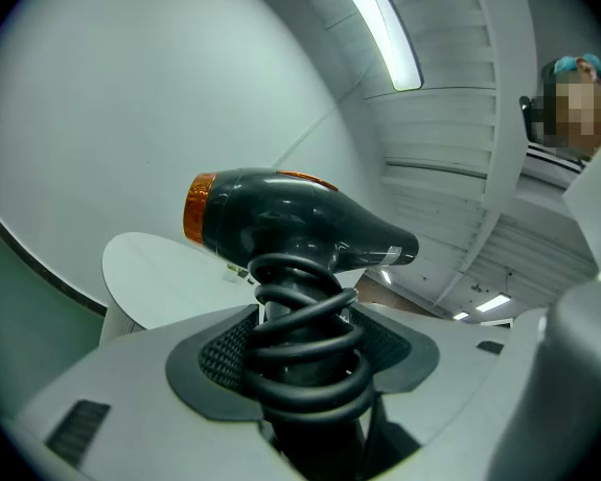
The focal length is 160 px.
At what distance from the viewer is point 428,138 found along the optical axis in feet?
3.40

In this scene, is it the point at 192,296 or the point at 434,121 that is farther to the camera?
the point at 434,121

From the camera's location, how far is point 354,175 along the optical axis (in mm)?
1361

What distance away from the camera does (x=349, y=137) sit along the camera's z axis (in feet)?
3.79

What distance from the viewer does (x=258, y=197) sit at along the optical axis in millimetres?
105

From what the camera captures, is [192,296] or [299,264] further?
[192,296]

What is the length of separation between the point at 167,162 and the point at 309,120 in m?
0.89

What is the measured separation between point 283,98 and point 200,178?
102.8 cm

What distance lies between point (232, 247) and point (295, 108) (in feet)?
3.58

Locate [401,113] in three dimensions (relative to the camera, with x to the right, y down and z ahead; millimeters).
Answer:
(908, -1133, 1006)

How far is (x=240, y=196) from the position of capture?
104 millimetres

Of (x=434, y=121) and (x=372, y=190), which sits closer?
(x=434, y=121)

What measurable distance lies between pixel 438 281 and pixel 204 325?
4927 millimetres

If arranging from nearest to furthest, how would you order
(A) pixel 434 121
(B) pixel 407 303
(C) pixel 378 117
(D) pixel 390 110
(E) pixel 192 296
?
(E) pixel 192 296 < (A) pixel 434 121 < (D) pixel 390 110 < (C) pixel 378 117 < (B) pixel 407 303

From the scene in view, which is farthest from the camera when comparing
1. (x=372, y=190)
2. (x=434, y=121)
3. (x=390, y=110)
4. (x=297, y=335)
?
(x=372, y=190)

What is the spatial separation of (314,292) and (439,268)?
4172 millimetres

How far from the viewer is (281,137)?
84.5 cm

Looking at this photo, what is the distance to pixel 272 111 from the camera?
745 mm

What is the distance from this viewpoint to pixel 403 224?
2.46 meters

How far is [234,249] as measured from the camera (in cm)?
11.0

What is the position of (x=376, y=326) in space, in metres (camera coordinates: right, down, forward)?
(0.045, 0.052, 0.083)

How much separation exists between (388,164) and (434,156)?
577mm

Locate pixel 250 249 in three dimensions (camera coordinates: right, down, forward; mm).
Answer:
(-36, 7, 112)
